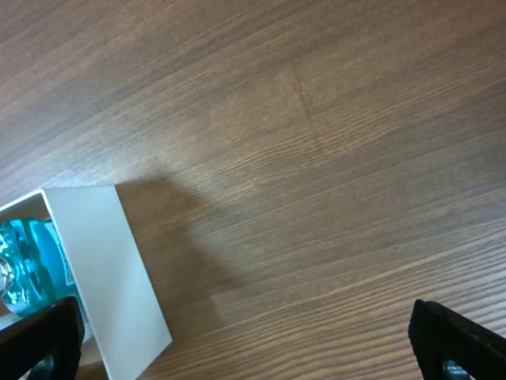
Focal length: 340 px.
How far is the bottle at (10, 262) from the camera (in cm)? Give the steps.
Physical size ≈ 6.7 cm
Edges: (8, 310), (12, 220)
Size in the image = √((12 - 8)² + (310 - 220)²) = 90 px
Depth = focal length × physical size / size in the image = 340 × 6.7 / 90 = 25.3 cm
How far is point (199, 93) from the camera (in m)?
0.359
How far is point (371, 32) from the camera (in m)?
0.321
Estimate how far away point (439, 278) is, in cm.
31.6
